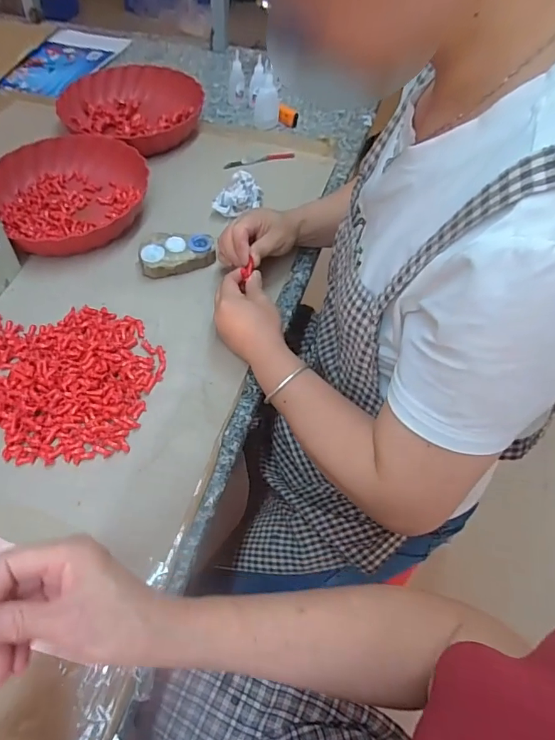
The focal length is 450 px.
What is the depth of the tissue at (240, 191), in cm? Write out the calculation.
Endpoints: (252, 176), (221, 216)
True size ≈ 7.4 cm
Size in the image = sqrt((252 - 221)^2 + (216 - 176)^2) = 51 px
Depth = focal length * true size / size in the image = 450 * 7.4 / 51 = 65.3 cm
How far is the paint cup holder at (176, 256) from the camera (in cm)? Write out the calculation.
Endpoints: (138, 261), (215, 245)
True size ≈ 10.5 cm
Size in the image = sqrt((215 - 138)^2 + (261 - 245)^2) = 79 px
Depth = focal length * true size / size in the image = 450 * 10.5 / 79 = 59.8 cm
